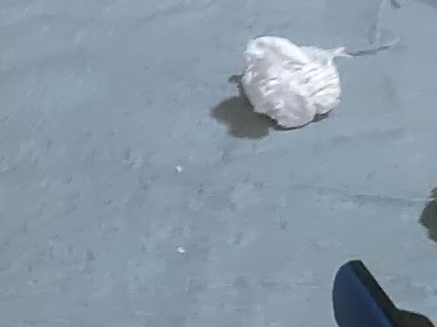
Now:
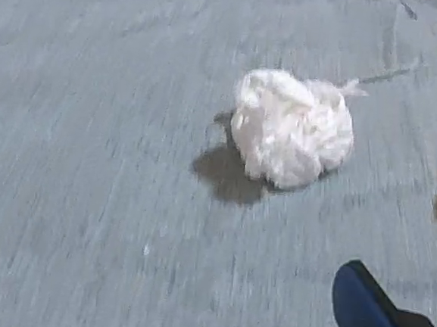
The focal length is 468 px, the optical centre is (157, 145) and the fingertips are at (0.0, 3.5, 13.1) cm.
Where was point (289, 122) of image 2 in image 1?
[288, 74]
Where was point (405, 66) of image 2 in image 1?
[386, 44]
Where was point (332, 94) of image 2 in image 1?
[322, 56]
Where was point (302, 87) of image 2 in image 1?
[298, 50]
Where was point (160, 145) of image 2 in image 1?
[184, 98]
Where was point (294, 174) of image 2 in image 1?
[293, 113]
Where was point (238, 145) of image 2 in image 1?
[249, 95]
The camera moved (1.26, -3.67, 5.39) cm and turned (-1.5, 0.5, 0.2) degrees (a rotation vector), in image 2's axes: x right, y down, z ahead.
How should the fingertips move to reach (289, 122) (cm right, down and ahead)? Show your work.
Same point in image 1: (288, 74)
Lens distortion: small
Without the rotation = (288, 74) rotated by (1.5, -0.5, -0.2) degrees = (284, 61)
Shift in y = 61 - 122 = -61 px
Pixels from centre = 61 - 145 = -84 px
Depth = (focal length * move down - pixels from centre * move ahead) / shift = (468 * (-3.67) - (-84) * 5.39) / (-61) = (-1717.56 - (-452.76)) / (-61) = -1264.8 / (-61) = 20.7 cm
Right of the camera ~ 6.0 cm
Down from the camera ~ -1.1 cm
Offset = (right, down, depth) - fingertips = (6.0, -1.1, 20.7) - (0.0, 3.5, 13.1) = (6.0, -4.6, 7.6) cm
Between the fingers? no
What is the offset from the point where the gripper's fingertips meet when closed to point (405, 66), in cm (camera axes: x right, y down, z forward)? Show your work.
Same point in image 1: (386, 44)
Lens distortion: too large to triangulate
Depth by eye ~ 28.8 cm
Right of the camera ~ 17.2 cm
Down from the camera ~ -5.4 cm
Offset = (right, down, depth) - fingertips = (17.2, -5.4, 28.8) - (0.0, 3.5, 13.1) = (17.2, -8.9, 15.7) cm
Between the fingers? no
